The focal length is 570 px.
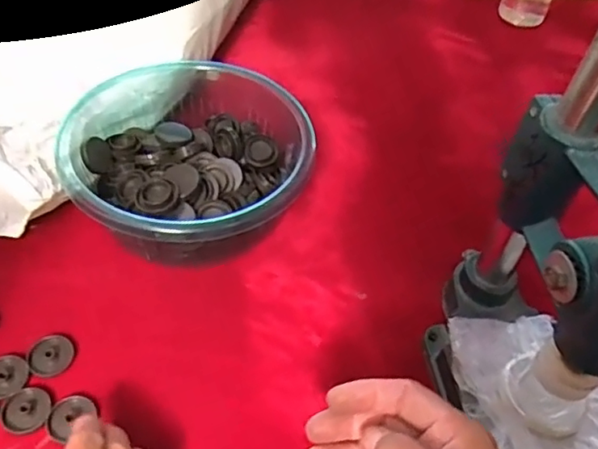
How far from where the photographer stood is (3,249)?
494 mm

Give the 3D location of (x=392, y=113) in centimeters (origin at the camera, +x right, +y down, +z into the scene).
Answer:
(10.8, -12.9, 66.2)

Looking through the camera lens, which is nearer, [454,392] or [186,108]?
[454,392]

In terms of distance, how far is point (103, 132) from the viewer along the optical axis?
53.2 cm

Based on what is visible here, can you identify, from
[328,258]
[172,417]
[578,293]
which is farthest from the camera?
[328,258]

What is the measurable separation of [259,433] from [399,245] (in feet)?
0.747

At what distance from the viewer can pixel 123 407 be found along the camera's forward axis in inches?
16.39

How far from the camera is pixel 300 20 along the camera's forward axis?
30.99 inches

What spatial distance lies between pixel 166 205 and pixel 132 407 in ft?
0.502

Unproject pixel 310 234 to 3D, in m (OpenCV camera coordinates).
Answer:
(0.011, 0.010, 0.547)

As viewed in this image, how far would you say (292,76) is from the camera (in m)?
0.720

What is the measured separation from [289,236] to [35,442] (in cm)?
26.7

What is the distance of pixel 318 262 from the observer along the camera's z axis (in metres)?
0.526

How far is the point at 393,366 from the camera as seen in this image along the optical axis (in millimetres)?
449

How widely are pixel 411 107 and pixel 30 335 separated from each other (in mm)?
471

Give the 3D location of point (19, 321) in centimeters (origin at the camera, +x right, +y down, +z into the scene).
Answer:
(-22.1, 7.7, 45.2)

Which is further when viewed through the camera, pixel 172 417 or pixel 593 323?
pixel 172 417

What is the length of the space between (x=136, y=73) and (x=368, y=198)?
264 mm

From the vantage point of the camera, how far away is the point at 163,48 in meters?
0.597

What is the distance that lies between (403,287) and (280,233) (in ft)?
0.408

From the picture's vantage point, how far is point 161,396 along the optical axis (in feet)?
1.390

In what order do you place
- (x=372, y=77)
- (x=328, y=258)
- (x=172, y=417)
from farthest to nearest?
(x=372, y=77)
(x=328, y=258)
(x=172, y=417)

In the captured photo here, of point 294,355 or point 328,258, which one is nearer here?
point 294,355
